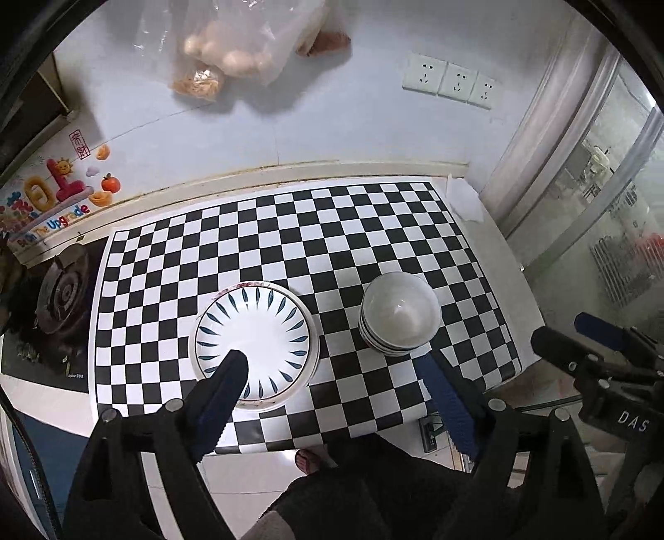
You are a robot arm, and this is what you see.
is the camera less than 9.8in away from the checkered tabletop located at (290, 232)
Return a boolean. false
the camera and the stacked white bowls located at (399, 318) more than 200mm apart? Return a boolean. true
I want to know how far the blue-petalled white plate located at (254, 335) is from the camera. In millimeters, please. 380mm
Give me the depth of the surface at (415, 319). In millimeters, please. 401mm
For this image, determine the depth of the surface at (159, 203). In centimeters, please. 51.0cm
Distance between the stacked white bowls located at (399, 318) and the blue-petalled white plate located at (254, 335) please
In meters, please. 0.236m
